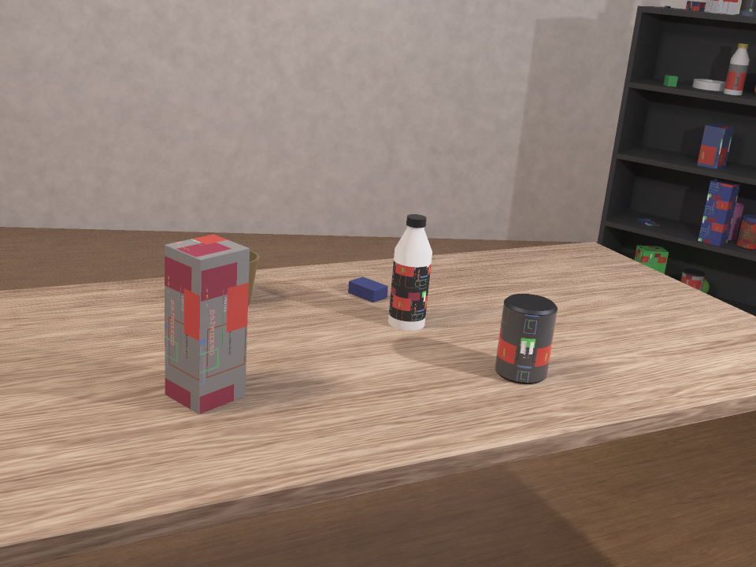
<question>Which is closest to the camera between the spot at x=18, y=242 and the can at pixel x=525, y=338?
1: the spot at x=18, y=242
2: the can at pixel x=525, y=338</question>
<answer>2: the can at pixel x=525, y=338</answer>
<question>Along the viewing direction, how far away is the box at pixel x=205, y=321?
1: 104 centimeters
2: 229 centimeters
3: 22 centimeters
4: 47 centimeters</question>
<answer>1: 104 centimeters</answer>
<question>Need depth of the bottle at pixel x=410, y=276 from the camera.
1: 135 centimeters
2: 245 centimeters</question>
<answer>1: 135 centimeters</answer>
